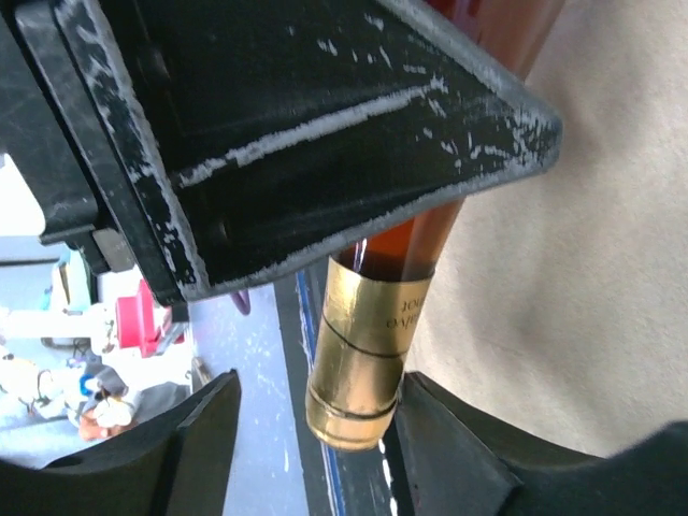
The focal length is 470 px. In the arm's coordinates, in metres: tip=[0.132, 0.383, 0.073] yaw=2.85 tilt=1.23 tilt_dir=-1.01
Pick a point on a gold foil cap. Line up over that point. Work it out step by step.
Gold foil cap: at (362, 356)
Spot straight below the gripper: (479, 354)
Offset right in the image ≈ 0.023 m (measured parallel to the ground, though from here the point appears left of the landing spot)
Offset up in the image ≈ 0.012 m
Image right, in the arm's axes = (cos(yaw), sin(yaw)) = (cos(2.85), sin(2.85)) = (-0.958, 0.287)
Image up, in the arm's axes = (-sin(yaw), cos(yaw)) = (-0.287, -0.958)
Move = offset right · image right + offset up · image up = 0.023 · (-0.958, 0.287) + 0.012 · (-0.287, -0.958) = (-0.025, -0.005) m
New position = tip + move = (0.132, 0.383) + (-0.025, -0.005) = (0.107, 0.378) m
Length of the move = √((-0.025)² + (-0.005)²) = 0.025 m
Lined up to begin with (within 0.02 m)? 0.025 ≥ 0.02, so no
